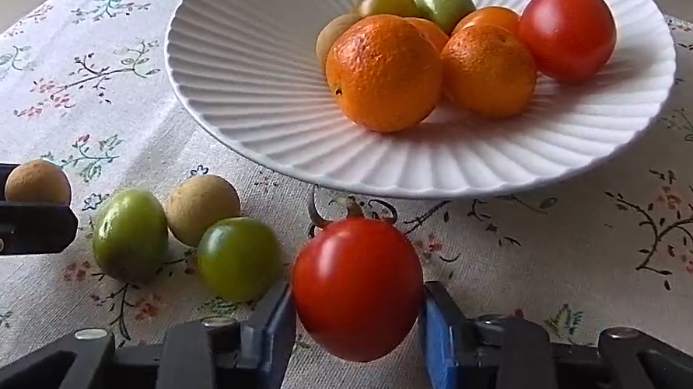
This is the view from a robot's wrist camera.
1. The red tomato at (358, 289) is fixed in place. Closer to the camera or farther from it: which way does the plate at (244, 68) have to go to reach it?
Closer.
2. The plate at (244, 68) stays where it is. Does the red tomato at (358, 289) need to be moved left or right to reach it?
Left.
3. With respect to the picture, does the red tomato at (358, 289) head down or up to reach the plate at (244, 68)?
Up.
4. Is the width of the red tomato at (358, 289) shorter than 70mm? (yes/no)
Yes.
